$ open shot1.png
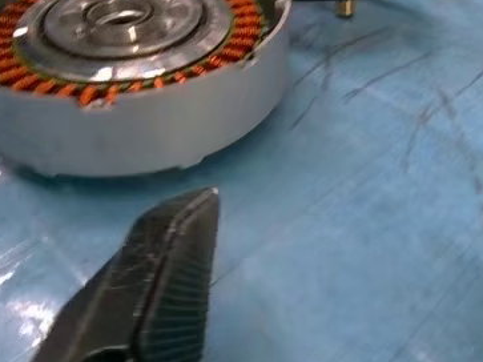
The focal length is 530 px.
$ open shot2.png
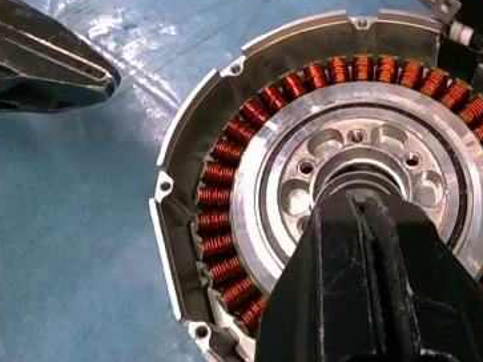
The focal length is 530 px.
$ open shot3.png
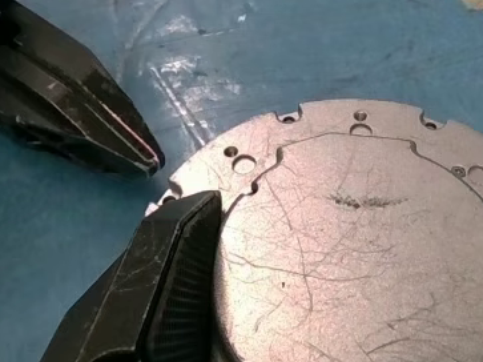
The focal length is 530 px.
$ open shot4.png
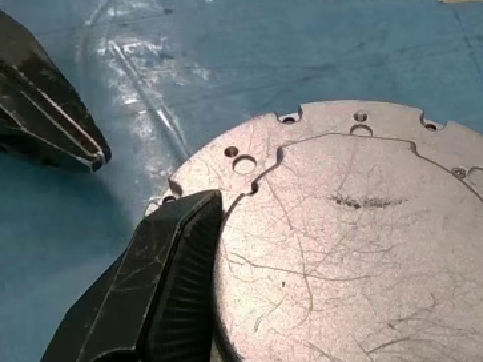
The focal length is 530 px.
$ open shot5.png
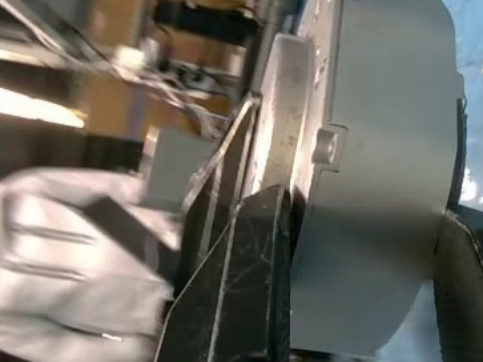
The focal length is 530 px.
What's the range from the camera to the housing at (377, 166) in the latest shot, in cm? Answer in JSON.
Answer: {"value_cm": 8.5}
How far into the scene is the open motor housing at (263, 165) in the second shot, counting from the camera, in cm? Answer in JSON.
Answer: {"value_cm": 12.4}
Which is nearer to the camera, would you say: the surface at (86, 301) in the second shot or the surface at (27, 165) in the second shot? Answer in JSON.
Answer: {"value": "surface at (86, 301) in the second shot"}
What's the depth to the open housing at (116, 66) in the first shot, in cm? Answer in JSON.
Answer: {"value_cm": 13.4}
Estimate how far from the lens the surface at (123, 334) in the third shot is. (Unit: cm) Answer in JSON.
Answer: {"value_cm": 6.6}
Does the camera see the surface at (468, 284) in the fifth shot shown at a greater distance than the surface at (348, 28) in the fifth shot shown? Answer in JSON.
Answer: {"value": false}
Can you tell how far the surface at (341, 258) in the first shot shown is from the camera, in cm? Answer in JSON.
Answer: {"value_cm": 12.3}
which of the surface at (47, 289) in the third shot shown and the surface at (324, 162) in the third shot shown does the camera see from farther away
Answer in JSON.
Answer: {"value": "surface at (47, 289) in the third shot shown"}
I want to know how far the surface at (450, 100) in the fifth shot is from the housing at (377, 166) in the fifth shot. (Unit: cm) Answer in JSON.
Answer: {"value_cm": 1.9}
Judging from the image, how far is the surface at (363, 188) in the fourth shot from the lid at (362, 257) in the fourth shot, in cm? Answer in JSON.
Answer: {"value_cm": 1.4}
